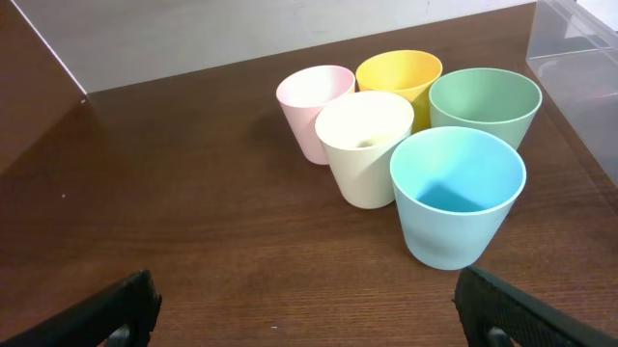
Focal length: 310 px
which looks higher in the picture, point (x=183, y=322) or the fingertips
In the picture, the fingertips appear higher than point (x=183, y=322).
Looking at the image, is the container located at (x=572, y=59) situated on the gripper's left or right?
Confirmed: right.
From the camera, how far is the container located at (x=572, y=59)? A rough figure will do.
I'd estimate 30 centimetres.
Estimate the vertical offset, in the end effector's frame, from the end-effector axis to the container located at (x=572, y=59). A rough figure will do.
Should be 4 centimetres up.
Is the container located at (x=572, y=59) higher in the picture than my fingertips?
Yes.
